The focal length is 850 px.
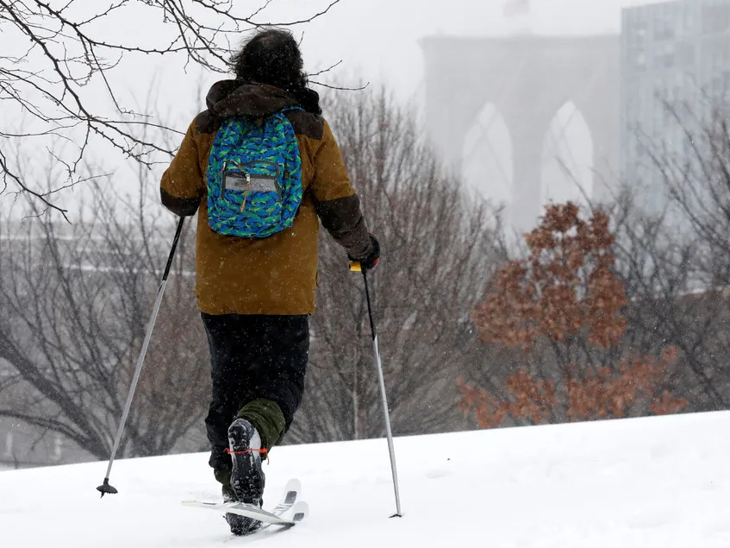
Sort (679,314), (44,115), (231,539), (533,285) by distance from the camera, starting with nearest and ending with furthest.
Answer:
(231,539)
(44,115)
(533,285)
(679,314)

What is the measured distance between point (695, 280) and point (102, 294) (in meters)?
13.5

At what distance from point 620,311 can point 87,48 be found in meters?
16.1

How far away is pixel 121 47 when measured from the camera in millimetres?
3530

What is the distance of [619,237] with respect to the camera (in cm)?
2097

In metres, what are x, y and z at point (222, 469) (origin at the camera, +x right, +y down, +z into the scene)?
(-0.46, 0.63, 2.76)

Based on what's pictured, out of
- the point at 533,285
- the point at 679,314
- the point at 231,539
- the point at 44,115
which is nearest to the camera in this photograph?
the point at 231,539

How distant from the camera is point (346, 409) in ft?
51.1

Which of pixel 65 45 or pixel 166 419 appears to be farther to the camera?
pixel 166 419

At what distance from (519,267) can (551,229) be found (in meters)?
0.91

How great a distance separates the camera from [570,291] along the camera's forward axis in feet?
49.9

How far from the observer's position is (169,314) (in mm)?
16218

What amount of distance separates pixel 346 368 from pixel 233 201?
12.5 m

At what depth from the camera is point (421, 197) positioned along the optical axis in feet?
52.9

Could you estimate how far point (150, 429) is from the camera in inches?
661

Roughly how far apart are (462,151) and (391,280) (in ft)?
155

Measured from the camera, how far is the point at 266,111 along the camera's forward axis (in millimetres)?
2593

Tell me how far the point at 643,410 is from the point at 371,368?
6214 millimetres

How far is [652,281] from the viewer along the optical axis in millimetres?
19249

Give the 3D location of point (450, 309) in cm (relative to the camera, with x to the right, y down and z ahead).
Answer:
(165, 68, 1632)

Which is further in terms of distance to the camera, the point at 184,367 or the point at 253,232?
the point at 184,367

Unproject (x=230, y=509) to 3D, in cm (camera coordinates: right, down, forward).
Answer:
(-39, 68, 248)

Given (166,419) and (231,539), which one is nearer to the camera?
(231,539)
